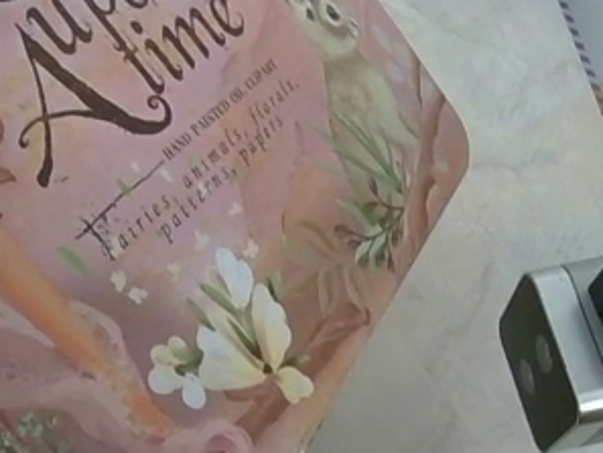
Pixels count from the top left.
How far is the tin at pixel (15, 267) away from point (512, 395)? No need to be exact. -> 31 centimeters.
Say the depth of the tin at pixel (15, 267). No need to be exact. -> 12 centimeters.
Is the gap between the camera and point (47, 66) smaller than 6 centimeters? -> No.
